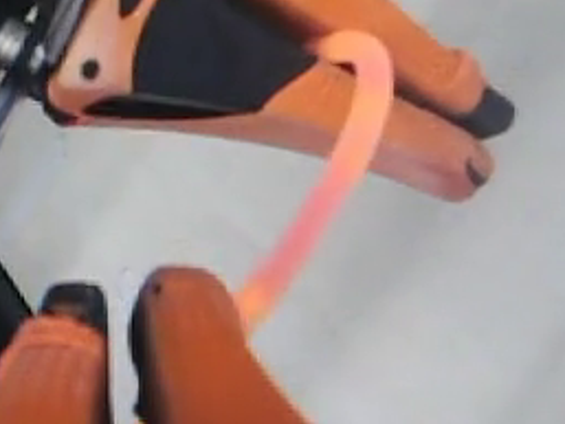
please estimate depth for the surface at (7,231)
Measure in metres. Round it. -> That's 0.55 meters.
Tell me the distance from the viewpoint to the surface at (469,348). Measure in metres. Round it. -> About 0.38 meters from the camera.
Depth check: which is nearer the camera, the surface at (198,339) or the surface at (546,161)? -> The surface at (198,339) is in front.
Guess how far the surface at (78,176) is from the lens. Measure in metres. Round it. -> Estimated at 0.54 meters.
I'm wondering how far the surface at (308,293) is from the surface at (546,161). Measure in metres. Round it. -> About 0.10 meters.
